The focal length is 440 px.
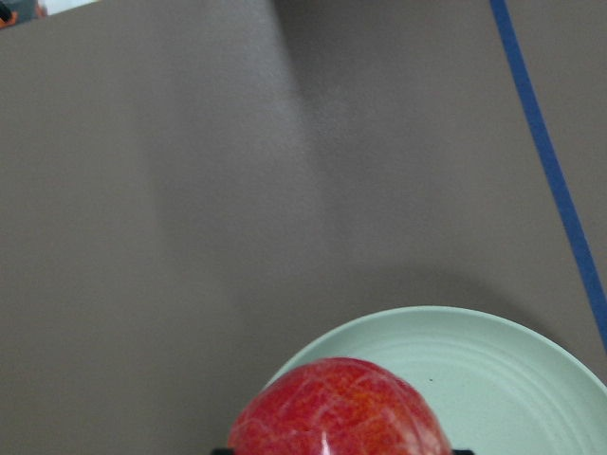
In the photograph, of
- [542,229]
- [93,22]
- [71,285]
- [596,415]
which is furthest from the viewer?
[93,22]

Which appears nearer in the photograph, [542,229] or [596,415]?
[596,415]

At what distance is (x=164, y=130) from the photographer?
0.31 m

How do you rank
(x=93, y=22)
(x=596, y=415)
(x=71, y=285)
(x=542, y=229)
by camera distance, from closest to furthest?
(x=596, y=415) < (x=542, y=229) < (x=71, y=285) < (x=93, y=22)

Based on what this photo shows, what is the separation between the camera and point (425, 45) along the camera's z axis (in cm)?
30.6

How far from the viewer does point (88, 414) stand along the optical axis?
0.940 ft

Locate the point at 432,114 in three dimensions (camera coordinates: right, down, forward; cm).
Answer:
(8.7, -7.6, 29.7)

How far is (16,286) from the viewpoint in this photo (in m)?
0.30

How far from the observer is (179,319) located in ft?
0.95

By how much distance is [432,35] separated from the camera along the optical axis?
306 millimetres

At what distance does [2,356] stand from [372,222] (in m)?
0.27

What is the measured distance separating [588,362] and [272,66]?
0.28 m

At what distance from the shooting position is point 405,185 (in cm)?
29.1

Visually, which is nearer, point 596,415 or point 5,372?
point 596,415

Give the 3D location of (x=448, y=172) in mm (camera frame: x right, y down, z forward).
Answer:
(95, -35, 289)

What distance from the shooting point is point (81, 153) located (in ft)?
1.04

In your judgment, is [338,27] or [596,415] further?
[338,27]

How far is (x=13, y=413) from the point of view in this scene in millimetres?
291

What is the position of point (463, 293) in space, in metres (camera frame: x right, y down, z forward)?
(0.101, 0.043, 0.276)

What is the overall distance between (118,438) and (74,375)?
0.05 metres

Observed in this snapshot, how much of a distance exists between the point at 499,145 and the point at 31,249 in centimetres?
33.0

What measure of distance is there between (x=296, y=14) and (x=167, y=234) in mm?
184

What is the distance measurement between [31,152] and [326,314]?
245 millimetres
